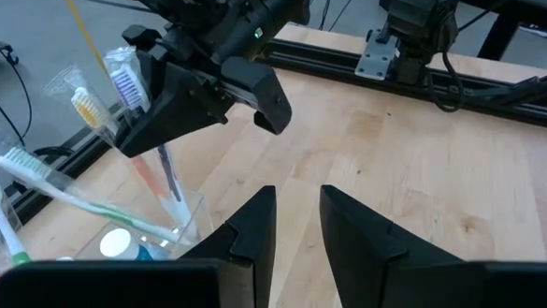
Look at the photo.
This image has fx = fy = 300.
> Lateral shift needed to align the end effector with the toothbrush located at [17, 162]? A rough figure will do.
Left 18 centimetres.
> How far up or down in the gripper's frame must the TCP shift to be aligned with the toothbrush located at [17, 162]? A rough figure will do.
Down 3 centimetres.
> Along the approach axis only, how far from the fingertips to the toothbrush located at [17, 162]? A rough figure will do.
About 9 centimetres.
